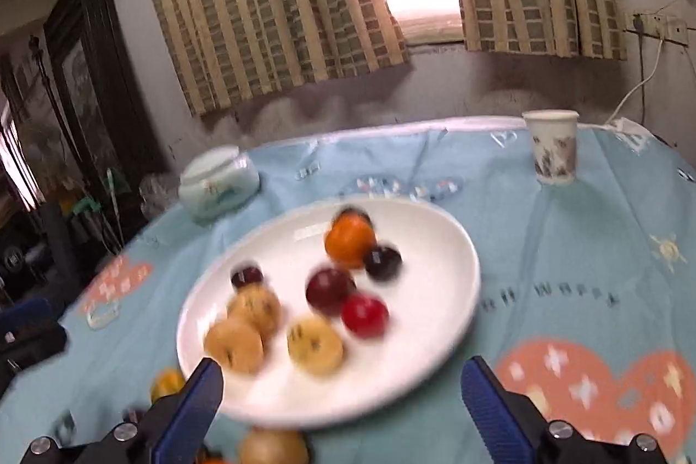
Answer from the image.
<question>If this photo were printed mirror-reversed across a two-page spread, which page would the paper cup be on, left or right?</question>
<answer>left</answer>
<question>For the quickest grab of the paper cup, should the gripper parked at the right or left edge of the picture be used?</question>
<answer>right</answer>
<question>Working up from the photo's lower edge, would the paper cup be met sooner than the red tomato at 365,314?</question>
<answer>no</answer>
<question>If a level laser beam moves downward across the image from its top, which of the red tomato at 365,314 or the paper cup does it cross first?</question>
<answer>the paper cup</answer>
